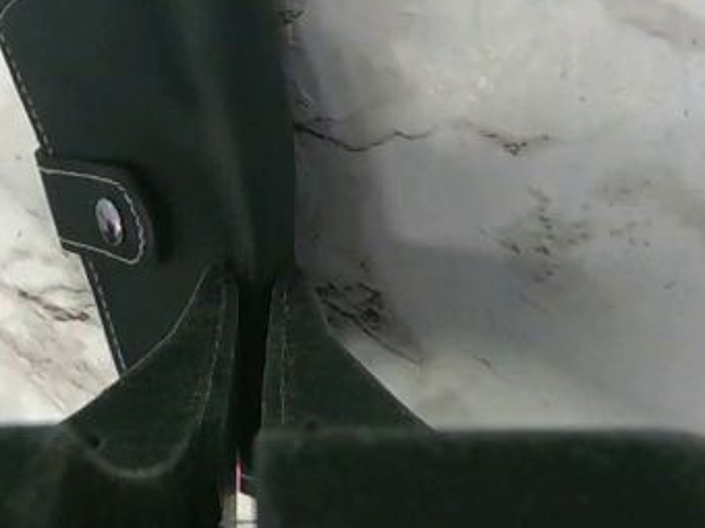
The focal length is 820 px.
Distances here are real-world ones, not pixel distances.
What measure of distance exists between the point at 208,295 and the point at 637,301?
7.0cm

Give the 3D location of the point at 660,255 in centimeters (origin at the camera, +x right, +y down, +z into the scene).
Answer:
(4.9, -0.2, 13.2)

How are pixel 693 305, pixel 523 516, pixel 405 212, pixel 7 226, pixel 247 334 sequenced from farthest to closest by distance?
pixel 7 226 > pixel 405 212 > pixel 693 305 > pixel 247 334 > pixel 523 516

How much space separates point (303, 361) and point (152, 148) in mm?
65

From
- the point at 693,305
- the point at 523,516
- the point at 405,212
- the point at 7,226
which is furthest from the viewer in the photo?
the point at 7,226

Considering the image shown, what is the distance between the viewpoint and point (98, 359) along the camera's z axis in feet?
0.746

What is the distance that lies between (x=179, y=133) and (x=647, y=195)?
0.256 feet

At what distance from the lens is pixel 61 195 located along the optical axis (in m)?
0.171

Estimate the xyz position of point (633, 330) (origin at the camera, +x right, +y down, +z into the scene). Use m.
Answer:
(0.047, 0.011, 0.140)

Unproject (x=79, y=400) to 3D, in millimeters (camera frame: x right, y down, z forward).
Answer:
(-81, 40, 241)

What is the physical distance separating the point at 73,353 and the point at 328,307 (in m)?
0.098

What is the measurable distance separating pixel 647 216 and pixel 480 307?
0.036 metres

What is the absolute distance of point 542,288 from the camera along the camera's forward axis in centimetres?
14.5

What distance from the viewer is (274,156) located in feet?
0.452

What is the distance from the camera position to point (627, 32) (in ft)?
0.393

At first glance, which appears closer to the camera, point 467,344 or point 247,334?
point 247,334

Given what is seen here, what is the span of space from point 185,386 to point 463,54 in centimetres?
7.5

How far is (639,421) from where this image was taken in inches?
5.77

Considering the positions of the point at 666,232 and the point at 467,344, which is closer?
the point at 666,232

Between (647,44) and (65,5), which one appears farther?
(65,5)

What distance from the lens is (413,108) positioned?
0.143 meters

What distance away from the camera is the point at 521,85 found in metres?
0.132

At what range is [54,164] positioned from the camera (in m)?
0.169
